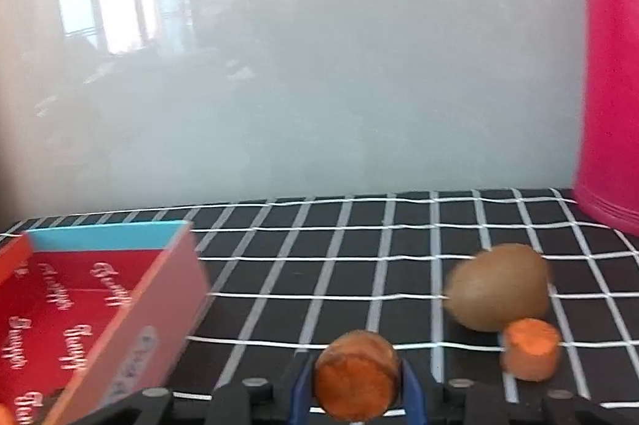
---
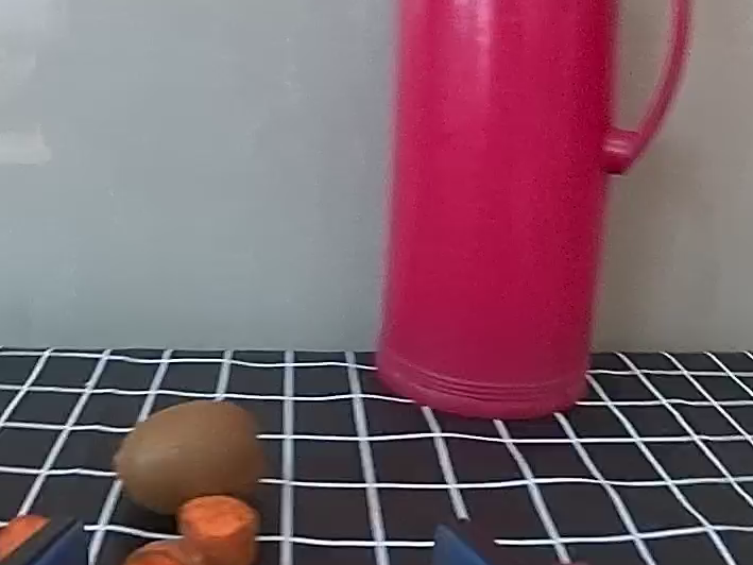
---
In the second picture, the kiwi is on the left.
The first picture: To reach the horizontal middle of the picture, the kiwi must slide left.
